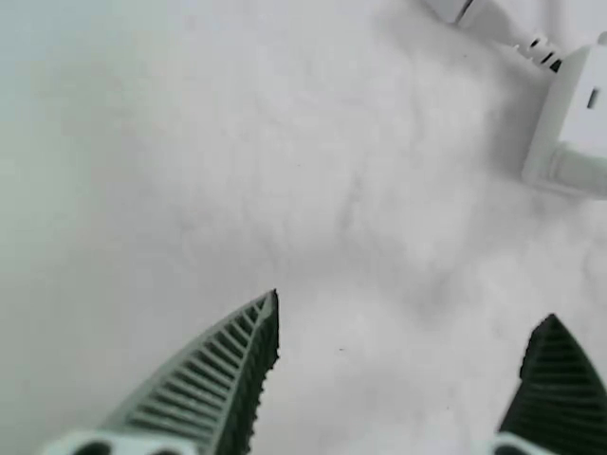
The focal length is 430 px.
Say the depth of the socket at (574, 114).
About 14.3 centimetres
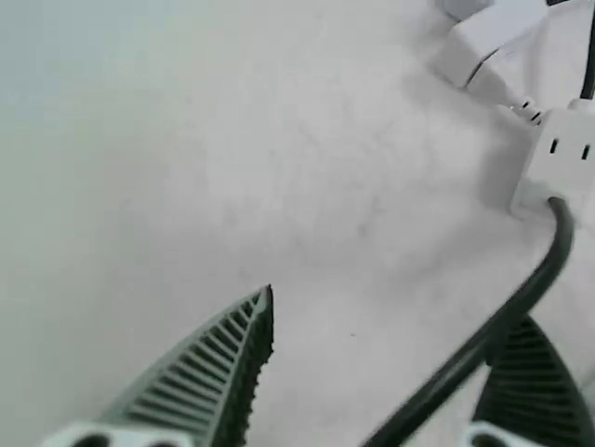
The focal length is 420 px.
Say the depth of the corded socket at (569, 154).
About 17.8 centimetres
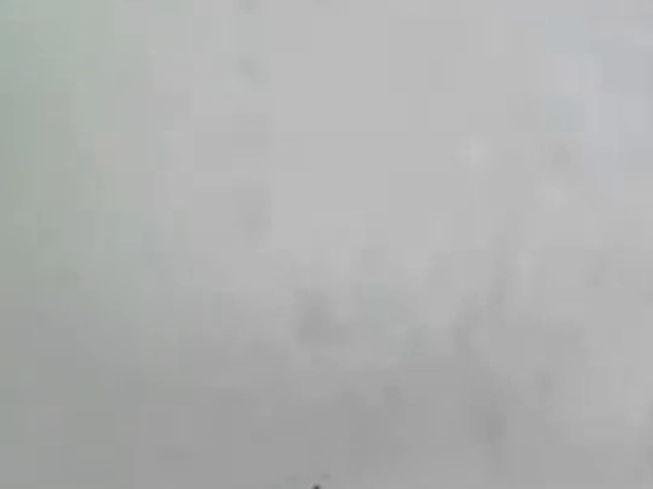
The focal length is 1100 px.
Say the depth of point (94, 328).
About 21.1 centimetres
